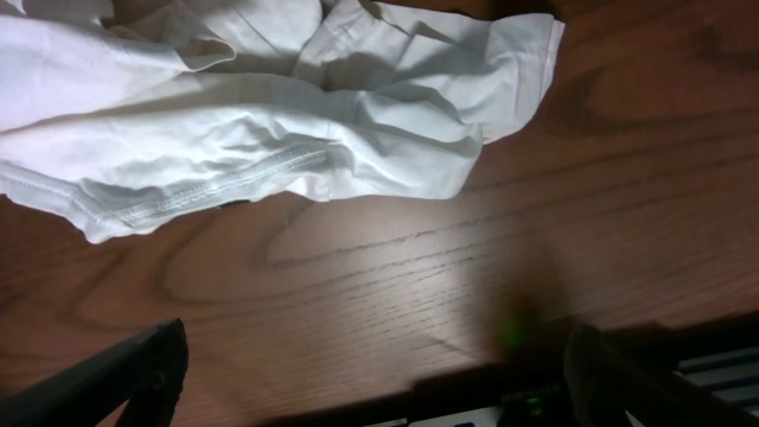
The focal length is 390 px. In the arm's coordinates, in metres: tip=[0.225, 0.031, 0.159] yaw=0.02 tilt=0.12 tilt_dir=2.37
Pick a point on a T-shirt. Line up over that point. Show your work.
T-shirt: pixel (261, 106)
Spot straight below the gripper: (396, 198)
Gap right in the image ≈ -0.066 m
Gap up in the image ≈ 0.050 m
Image right, in the arm's axes = (cos(yaw), sin(yaw)) = (cos(0.02), sin(0.02)) = (1.000, 0.020)
Image up, in the arm's axes = (-sin(yaw), cos(yaw)) = (-0.020, 1.000)
Move = gap right × image right + gap up × image up = -0.066 × (1.000, 0.020) + 0.050 × (-0.020, 1.000) = (-0.067, 0.049) m
Target = tip + move = (0.225, 0.031) + (-0.067, 0.049) = (0.158, 0.080) m
Distance to move = √((-0.067)² + 0.049²) = 0.083 m
Already lined up (within 0.02 m)? 0.083 ≥ 0.02, so no
